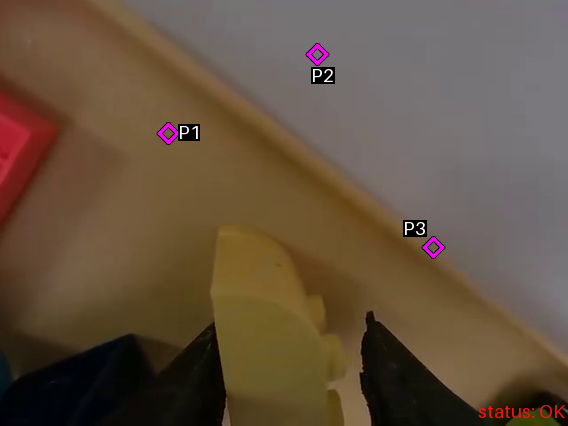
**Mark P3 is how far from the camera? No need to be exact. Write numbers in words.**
Ten centimetres

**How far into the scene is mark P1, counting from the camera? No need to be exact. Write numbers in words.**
Eight centimetres

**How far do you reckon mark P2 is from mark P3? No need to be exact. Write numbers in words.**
Six centimetres

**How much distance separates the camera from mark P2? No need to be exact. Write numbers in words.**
Eight centimetres

